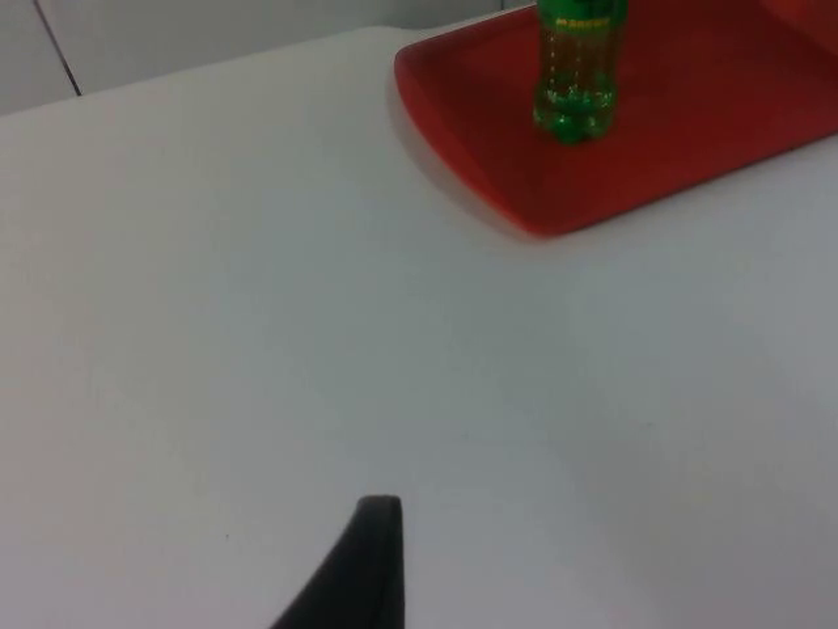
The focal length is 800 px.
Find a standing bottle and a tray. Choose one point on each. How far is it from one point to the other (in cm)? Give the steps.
Standing bottle: at (576, 67), depth ≈ 56.9 cm
Tray: at (524, 197), depth ≈ 57.2 cm
Offset across the image ≈ 9.7 cm
Depth offset = 57.2 - 56.9 = 0.3 cm
Total distance = √(offset across the image² + depth offset²) = √(9.7² + 0.3²) = 9.7 cm
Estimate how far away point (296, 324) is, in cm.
52.3
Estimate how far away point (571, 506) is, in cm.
42.8
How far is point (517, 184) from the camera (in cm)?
58.2
